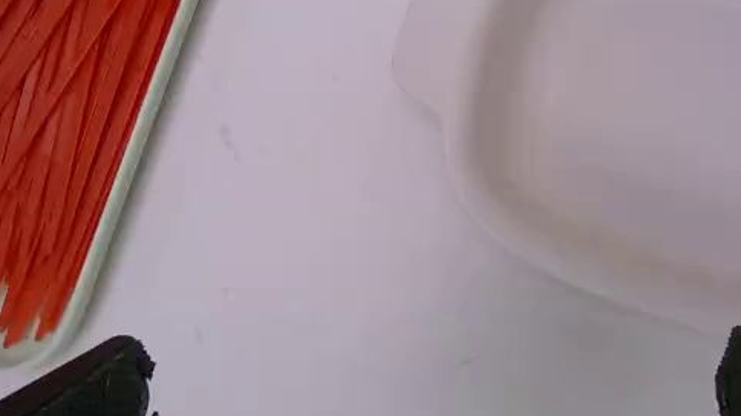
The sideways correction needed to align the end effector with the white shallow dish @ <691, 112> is 9.7 centimetres to the right.
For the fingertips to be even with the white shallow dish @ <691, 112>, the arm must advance 14.1 centimetres.
